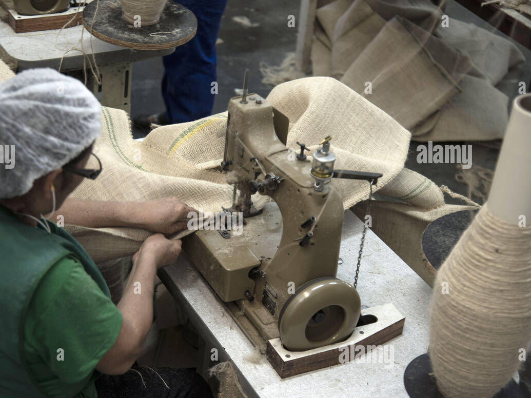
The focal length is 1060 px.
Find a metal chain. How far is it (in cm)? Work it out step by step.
Position in the image: (363, 237)
Edges: (355, 287), (371, 181)
Size in the image = sqrt((371 - 355)^2 + (287 - 181)^2) = 107 px
Real size ≈ 19.8 cm
Distance from the camera = focal length * real size / size in the image = 1060 * 19.8 / 107 = 196.1 cm
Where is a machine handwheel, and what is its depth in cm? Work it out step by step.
Position in the image: (319, 314)
Edges: (280, 338), (356, 291)
Size in the image = sqrt((356 - 280)^2 + (338 - 291)^2) = 89 px
Real size ≈ 16.1 cm
Distance from the camera = focal length * real size / size in the image = 1060 * 16.1 / 89 = 191.8 cm
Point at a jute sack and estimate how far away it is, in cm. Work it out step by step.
Position in the image: (203, 155)
Edges: (73, 195), (393, 120)
Size in the image = sqrt((393 - 73)^2 + (195 - 120)^2) = 329 px
Real size ≈ 72.5 cm
Distance from the camera = focal length * real size / size in the image = 1060 * 72.5 / 329 = 233.6 cm
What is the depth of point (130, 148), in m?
2.397
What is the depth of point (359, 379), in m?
1.944
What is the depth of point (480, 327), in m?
1.694
